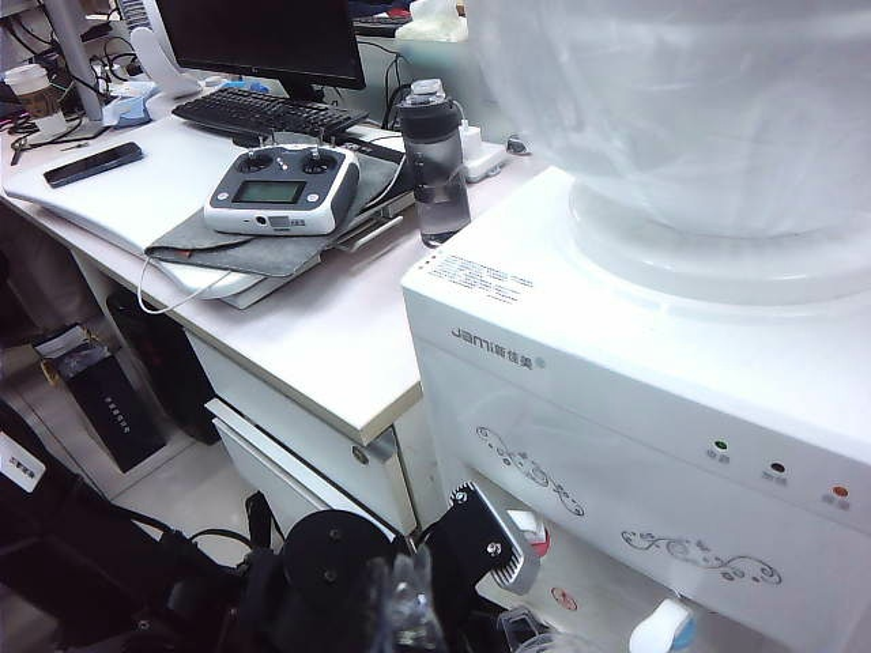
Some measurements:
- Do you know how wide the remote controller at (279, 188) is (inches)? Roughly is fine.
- 7 inches.
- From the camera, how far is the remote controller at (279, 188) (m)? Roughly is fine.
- 0.76 metres.
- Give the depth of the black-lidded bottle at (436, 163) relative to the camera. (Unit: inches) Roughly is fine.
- 30 inches.
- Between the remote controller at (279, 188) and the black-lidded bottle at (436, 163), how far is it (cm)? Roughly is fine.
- 20 centimetres.
